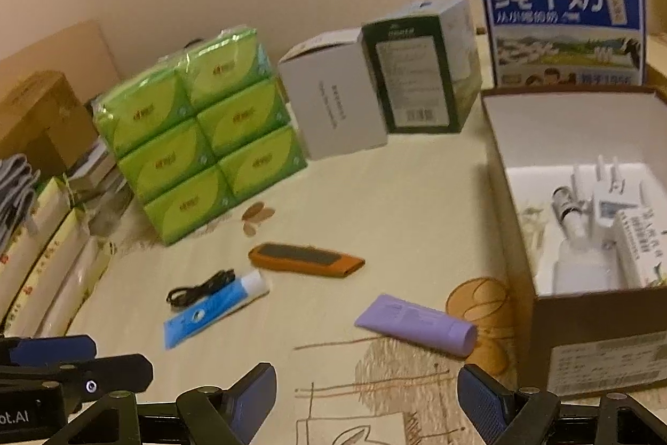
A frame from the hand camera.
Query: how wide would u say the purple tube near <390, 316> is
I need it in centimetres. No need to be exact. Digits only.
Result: 3
